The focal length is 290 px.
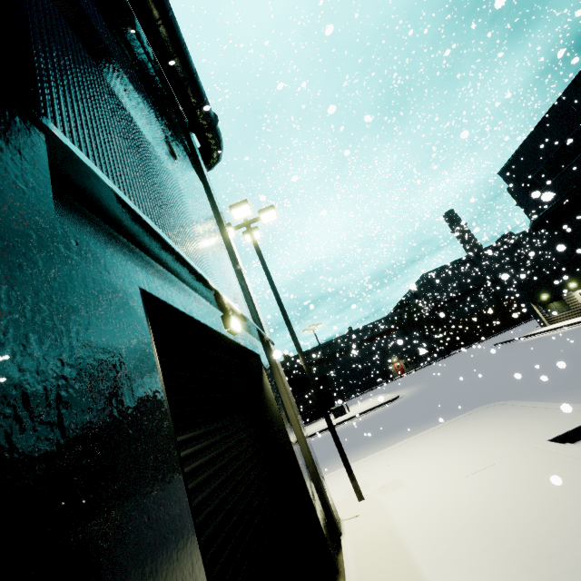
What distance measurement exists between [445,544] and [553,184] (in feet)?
98.9

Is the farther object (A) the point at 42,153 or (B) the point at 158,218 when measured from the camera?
(B) the point at 158,218

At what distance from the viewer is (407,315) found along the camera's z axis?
56.5m

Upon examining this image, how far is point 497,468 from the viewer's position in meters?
6.60

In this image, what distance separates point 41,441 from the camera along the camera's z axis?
91 centimetres

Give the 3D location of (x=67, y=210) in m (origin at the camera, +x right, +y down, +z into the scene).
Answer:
(-1.47, -0.53, 1.92)

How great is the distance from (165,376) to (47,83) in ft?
8.91

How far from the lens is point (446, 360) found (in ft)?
150

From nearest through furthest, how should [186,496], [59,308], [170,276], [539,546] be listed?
1. [59,308]
2. [186,496]
3. [170,276]
4. [539,546]

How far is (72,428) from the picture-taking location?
1036 mm

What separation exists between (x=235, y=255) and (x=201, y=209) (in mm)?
2044

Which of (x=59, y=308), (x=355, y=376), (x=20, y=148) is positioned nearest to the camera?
(x=59, y=308)

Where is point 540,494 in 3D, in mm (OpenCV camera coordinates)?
(4416, 3598, 5129)

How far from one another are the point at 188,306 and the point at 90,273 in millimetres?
1626

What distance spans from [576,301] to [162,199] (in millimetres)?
35512

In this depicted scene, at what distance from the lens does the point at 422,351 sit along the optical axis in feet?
18.3

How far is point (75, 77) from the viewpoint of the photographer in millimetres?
2984

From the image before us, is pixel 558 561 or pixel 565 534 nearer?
pixel 558 561

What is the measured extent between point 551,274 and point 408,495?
100 ft

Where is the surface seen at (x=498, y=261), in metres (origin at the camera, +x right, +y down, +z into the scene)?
(42.07, -5.77, 58.66)

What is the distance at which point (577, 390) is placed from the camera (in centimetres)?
997

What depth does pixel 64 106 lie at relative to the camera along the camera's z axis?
248 centimetres

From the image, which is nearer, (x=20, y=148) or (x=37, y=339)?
(x=37, y=339)
